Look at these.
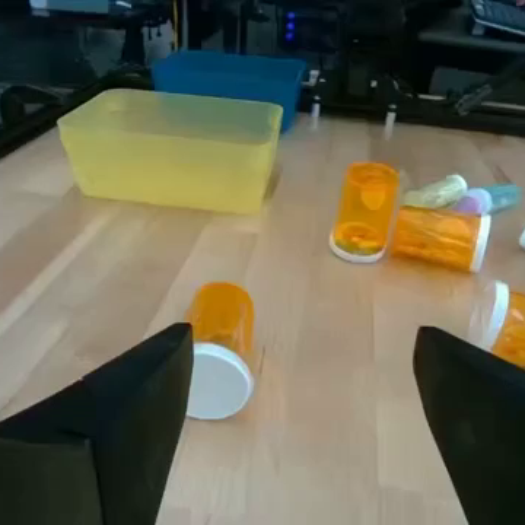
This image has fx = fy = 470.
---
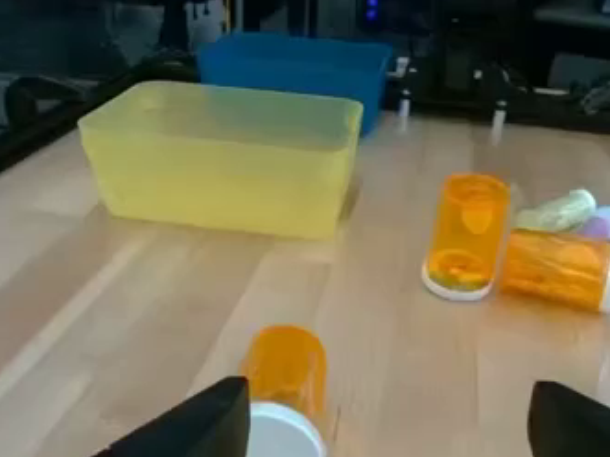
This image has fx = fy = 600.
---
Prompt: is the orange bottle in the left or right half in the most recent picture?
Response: right

